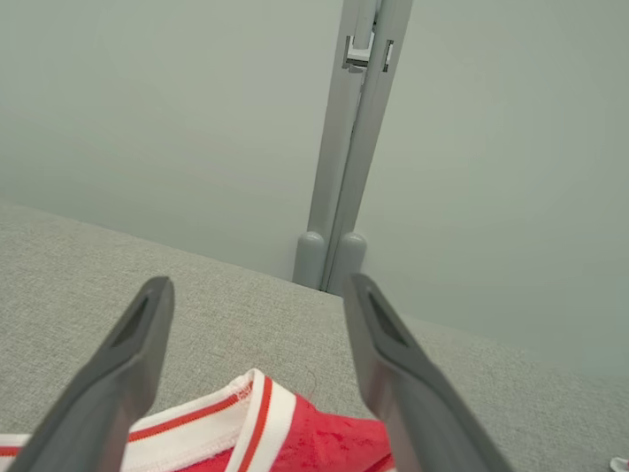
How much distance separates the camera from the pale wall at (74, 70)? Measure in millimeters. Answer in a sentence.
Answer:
The pale wall at (74, 70) lies at roughly 570 mm from the camera.
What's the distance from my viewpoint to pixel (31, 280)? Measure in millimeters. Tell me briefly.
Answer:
The range from the camera to pixel (31, 280) is 282 mm.
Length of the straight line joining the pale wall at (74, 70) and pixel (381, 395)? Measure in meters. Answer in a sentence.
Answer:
In the real scene, the pale wall at (74, 70) and pixel (381, 395) are separated by 0.654 m, point to point.
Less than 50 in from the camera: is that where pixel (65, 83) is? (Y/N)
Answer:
Y.
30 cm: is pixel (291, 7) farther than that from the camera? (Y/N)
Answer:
Y.
